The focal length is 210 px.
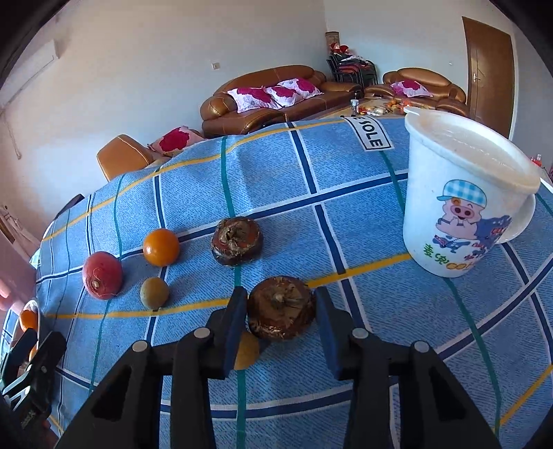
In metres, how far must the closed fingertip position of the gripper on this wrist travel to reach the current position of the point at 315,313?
0.029

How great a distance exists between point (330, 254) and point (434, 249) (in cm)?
7.8

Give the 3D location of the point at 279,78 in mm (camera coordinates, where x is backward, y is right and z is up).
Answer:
(-2193, 2, 2079)

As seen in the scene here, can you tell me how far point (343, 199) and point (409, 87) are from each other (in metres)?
3.098

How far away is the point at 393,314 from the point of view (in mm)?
113

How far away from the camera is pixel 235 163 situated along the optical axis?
0.190 metres

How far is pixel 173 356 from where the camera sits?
0.208ft

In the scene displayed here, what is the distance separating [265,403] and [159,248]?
0.149 m

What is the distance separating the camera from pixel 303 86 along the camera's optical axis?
214.3 cm

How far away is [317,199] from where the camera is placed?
0.604ft

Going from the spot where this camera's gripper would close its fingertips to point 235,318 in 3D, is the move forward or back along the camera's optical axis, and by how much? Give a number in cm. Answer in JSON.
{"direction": "back", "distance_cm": 3.9}

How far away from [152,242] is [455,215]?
22.4 centimetres

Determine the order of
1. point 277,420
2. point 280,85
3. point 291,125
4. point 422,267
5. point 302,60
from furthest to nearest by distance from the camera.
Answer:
point 302,60
point 280,85
point 291,125
point 422,267
point 277,420

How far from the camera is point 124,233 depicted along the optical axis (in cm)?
20.6

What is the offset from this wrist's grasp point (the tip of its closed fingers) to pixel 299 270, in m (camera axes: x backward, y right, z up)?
(-0.024, 0.014, 0.013)

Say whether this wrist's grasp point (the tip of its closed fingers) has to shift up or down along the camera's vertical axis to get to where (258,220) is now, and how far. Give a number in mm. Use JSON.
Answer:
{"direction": "up", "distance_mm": 52}

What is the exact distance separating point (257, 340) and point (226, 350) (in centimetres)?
4.6

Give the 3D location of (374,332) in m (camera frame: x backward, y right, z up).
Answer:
(-0.108, 0.057, -0.056)

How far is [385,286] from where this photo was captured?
0.424ft

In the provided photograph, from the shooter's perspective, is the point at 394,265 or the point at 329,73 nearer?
the point at 394,265

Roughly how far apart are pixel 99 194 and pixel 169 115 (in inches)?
90.19

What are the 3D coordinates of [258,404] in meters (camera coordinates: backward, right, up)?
(-0.092, -0.011, -0.093)

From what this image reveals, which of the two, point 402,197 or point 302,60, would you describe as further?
point 302,60

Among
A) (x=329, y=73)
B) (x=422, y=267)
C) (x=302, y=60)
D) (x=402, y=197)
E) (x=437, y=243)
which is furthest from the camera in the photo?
(x=329, y=73)

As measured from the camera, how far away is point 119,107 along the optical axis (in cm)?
140.9

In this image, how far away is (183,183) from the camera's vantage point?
7.63 inches

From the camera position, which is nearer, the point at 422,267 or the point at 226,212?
the point at 422,267
